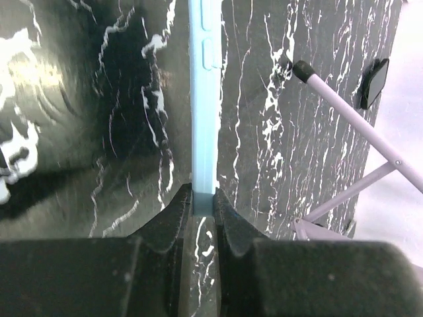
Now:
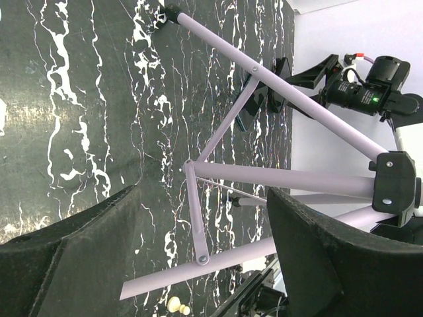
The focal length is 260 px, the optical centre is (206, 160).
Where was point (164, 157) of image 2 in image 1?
[271, 209]
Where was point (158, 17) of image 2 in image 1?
[286, 75]
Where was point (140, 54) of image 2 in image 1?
[267, 121]
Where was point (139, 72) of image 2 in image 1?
[265, 139]
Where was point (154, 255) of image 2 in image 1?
hidden
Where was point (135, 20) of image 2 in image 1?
[269, 88]
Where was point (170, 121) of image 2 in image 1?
[280, 175]
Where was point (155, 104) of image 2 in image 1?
[272, 164]
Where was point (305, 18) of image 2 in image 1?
[412, 7]
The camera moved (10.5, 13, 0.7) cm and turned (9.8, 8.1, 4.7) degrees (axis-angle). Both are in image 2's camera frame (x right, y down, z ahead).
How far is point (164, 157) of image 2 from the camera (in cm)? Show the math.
Same point in image 1: (271, 209)
Lens distortion: small
With the camera's turn undone = (271, 209) rotated by (-9.8, -8.1, -4.7) degrees = (241, 251)
Shift in y = 251 − 157 = 94 px
Pixels from centre = 251 − 160 = 91 px
Depth = (focal length × move down − pixels from centre × move ahead) / shift = (260 × 13 − 91 × 0.7) / 94 = (3380 − 63.7) / 94 = 3316.3 / 94 = 35.3 cm
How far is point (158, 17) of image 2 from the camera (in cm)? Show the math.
Same point in image 1: (286, 75)
Lens distortion: small
With the camera's turn undone = (286, 75) rotated by (-9.8, -8.1, -4.7) degrees = (240, 120)
Shift in y = 120 − 17 = 103 px
Pixels from centre = 120 − 160 = -40 px
Depth = (focal length × move down − pixels from centre × move ahead) / shift = (260 × 13 − (-40) × 0.7) / 103 = (3380 − (-28)) / 103 = 3408 / 103 = 33.1 cm
